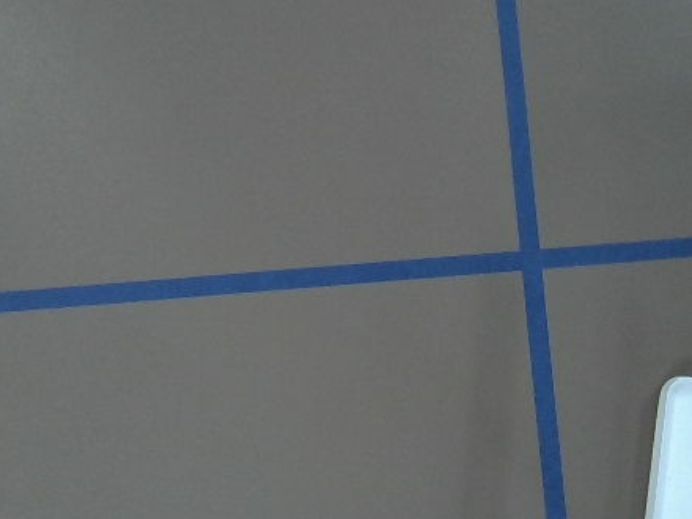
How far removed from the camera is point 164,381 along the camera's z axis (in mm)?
358

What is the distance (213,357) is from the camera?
36.0 cm

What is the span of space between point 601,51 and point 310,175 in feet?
0.532

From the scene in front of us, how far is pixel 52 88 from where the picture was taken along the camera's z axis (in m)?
0.372

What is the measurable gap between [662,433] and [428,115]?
195mm

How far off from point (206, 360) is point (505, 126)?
190 mm

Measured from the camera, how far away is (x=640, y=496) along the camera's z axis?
1.166ft

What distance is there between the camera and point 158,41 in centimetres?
37.5

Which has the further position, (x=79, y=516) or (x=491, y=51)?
(x=491, y=51)

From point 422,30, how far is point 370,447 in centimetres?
21.2

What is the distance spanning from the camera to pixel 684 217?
0.369 metres

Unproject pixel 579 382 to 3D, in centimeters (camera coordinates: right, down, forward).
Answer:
(11.6, 6.1, 36.0)

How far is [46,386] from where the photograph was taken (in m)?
0.357

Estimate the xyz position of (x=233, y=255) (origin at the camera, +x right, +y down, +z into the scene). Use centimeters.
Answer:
(-5.6, -0.2, 36.5)

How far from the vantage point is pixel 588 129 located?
0.373 m

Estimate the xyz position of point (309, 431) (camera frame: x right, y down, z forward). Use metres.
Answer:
(-0.018, 0.084, 0.357)

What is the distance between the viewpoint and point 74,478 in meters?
0.353

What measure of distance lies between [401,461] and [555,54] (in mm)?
220

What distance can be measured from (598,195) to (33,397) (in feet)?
0.976
